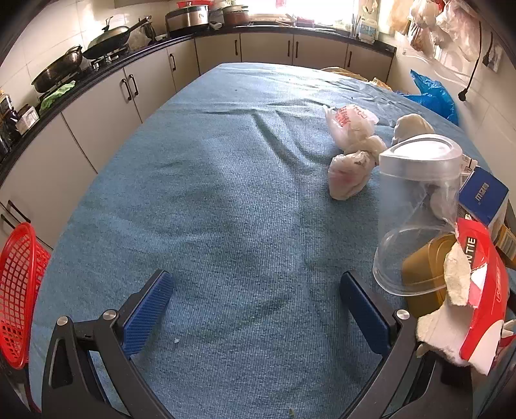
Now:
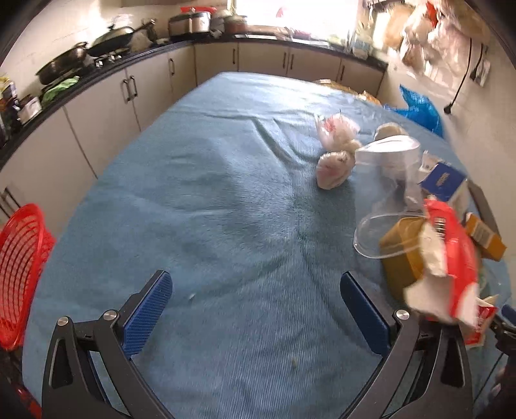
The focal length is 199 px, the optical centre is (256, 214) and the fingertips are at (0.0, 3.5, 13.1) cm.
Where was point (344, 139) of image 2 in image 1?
[361, 134]
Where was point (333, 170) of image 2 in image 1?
[349, 175]
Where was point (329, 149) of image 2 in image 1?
[343, 147]
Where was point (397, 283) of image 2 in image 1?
[415, 314]
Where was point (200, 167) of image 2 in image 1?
[190, 178]
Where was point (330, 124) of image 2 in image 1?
[343, 116]
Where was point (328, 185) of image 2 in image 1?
[343, 195]
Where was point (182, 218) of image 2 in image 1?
[167, 245]
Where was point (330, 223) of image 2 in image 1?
[345, 245]
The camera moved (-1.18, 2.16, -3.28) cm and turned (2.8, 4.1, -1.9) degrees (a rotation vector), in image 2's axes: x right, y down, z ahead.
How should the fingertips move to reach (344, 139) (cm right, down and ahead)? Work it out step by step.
Match in image 1: (361, 134)
Lens distortion: noticeable, but triangulation still works here
Without the rotation = (361, 134) rotated by (-2.8, -4.1, 1.9) degrees = (344, 151)
Shift in y = 151 - 139 = 12 px
Pixels from centre = 151 - 214 = -63 px
Depth = (focal length * move down - pixels from centre * move ahead) / shift = (199 * 2.16 - (-63) * (-3.28)) / 12 = (429.84 - 206.64) / 12 = 223.2 / 12 = 18.6 cm
Right of the camera: about 9.3 cm
Down from the camera: about -8.0 cm
From the fingertips = (right, down, depth) - fingertips = (9.3, -8.0, 18.6) - (0.0, 3.5, 13.1) = (9.3, -11.5, 5.5) cm
Between the fingers? no
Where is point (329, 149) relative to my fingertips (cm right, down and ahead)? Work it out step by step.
Match in image 1: (343, 147)
Lens distortion: noticeable, but triangulation still works here
Without the rotation = (343, 147) rotated by (-2.8, -4.1, 1.9) degrees = (327, 162)
Shift in y = 162 - 149 = 13 px
Pixels from centre = 162 - 214 = -52 px
Depth = (focal length * move down - pixels from centre * move ahead) / shift = (199 * 2.16 - (-52) * (-3.28)) / 13 = (429.84 - 170.56) / 13 = 259.28 / 13 = 19.9 cm
Right of the camera: about 7.9 cm
Down from the camera: about -7.1 cm
From the fingertips = (right, down, depth) - fingertips = (7.9, -7.1, 19.9) - (0.0, 3.5, 13.1) = (7.9, -10.6, 6.8) cm
Between the fingers? no
